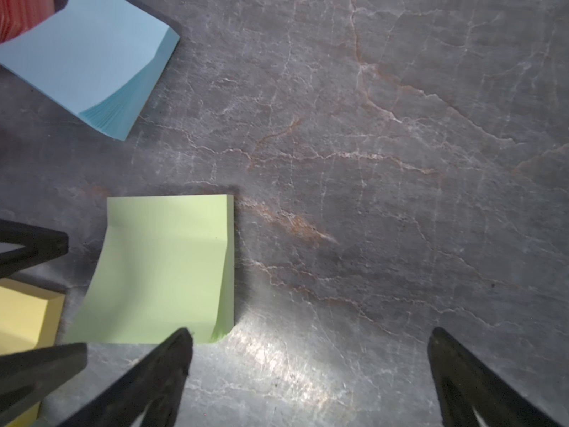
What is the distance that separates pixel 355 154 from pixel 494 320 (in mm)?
116

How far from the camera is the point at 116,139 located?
0.173 meters

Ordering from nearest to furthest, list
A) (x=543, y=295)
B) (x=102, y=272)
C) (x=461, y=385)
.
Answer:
1. (x=461, y=385)
2. (x=543, y=295)
3. (x=102, y=272)

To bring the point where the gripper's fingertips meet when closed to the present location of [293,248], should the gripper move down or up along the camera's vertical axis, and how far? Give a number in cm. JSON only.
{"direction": "up", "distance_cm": 2.9}

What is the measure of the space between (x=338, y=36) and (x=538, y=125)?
0.421 ft

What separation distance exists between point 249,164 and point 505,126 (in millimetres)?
153

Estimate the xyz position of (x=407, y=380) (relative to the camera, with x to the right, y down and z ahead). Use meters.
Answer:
(0.069, 0.088, 0.130)

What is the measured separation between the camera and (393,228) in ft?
0.443

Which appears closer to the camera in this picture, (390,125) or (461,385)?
(461,385)

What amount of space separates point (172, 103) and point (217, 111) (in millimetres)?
32

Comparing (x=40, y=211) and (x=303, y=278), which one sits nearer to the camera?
(x=303, y=278)

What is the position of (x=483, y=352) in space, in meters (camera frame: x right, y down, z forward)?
(0.110, 0.071, 0.123)

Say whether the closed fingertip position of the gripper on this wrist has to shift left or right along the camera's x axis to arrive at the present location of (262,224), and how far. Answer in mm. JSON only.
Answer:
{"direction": "left", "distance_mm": 23}

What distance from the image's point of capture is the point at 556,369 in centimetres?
11.6

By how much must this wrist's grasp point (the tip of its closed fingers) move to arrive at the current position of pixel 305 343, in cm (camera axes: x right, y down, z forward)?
(0.3, 2.3, 4.6)

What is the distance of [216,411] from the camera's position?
0.491 feet

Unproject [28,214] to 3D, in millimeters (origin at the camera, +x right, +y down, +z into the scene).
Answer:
(-174, 0, 182)

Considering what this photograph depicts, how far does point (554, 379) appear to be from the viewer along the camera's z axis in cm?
11.6

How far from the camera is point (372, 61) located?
14.2 centimetres

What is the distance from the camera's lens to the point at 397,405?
0.130m

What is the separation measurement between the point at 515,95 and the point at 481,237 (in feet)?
0.263

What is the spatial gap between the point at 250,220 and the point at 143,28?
13.4 cm

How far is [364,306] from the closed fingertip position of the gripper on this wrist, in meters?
0.055

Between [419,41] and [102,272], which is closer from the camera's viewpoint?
[419,41]

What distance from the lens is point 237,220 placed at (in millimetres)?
153

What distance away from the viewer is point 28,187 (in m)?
0.183

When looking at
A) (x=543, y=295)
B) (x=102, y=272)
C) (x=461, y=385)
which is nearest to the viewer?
(x=461, y=385)
